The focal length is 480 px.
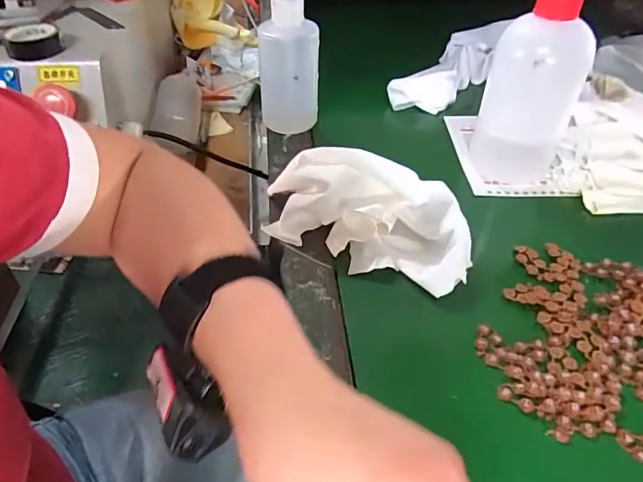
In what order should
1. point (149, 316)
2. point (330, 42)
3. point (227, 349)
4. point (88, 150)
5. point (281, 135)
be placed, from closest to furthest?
point (227, 349) → point (88, 150) → point (281, 135) → point (330, 42) → point (149, 316)

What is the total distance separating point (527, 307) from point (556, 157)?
0.205 meters

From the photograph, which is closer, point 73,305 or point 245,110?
point 245,110

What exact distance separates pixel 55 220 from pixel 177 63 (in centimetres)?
63.9

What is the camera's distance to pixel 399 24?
91.9cm

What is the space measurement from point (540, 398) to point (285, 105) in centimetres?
36.7

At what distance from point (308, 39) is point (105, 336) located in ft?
3.449

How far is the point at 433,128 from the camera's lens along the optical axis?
59.6cm

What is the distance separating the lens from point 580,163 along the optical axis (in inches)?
18.97

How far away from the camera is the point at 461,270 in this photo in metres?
0.374

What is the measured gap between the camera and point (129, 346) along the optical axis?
47.87 inches

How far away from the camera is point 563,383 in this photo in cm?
31.2

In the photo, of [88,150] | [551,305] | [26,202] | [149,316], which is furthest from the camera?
[149,316]

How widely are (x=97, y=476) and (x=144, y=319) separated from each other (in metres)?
0.879

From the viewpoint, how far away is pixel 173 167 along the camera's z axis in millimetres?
309

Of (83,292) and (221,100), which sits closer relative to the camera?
(221,100)

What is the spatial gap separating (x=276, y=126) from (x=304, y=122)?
0.111 feet

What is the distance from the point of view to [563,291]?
36.9 centimetres

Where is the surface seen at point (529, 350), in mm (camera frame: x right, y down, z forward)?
(141, 74, 334)

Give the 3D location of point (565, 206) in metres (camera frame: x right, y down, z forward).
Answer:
(0.230, -0.033, 0.466)

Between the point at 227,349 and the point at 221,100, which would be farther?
the point at 221,100

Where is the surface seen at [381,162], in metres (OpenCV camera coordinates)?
(0.048, -0.063, 0.391)

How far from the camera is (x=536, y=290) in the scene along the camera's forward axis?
1.216 feet
